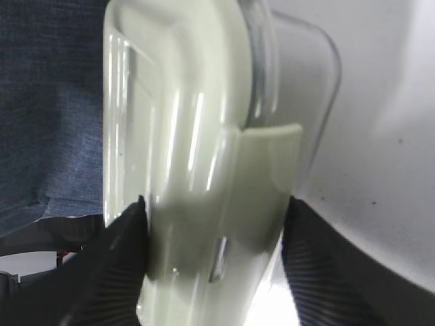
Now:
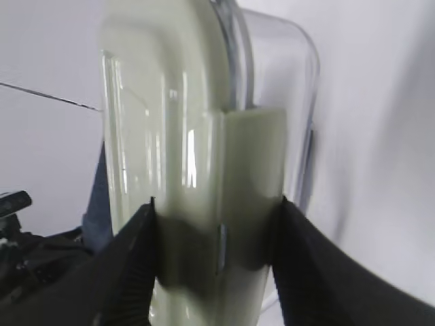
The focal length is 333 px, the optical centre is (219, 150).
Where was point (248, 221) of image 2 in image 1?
moved
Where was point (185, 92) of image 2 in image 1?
moved
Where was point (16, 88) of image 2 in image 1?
out of view
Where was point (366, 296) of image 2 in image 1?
on the gripper
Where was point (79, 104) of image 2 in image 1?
out of view
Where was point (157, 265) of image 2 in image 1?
on the gripper
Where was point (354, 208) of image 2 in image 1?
out of view
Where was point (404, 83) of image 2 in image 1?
out of view
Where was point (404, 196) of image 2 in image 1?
out of view
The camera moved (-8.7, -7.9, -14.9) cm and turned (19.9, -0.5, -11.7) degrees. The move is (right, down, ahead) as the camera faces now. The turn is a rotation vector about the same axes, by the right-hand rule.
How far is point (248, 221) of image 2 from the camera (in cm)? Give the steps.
Match in image 1: it moved, so can't triangulate
Estimated depth ≈ 9.6 cm
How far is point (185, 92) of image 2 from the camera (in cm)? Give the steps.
Match in image 1: it moved, so can't triangulate
Estimated depth ≈ 8.8 cm
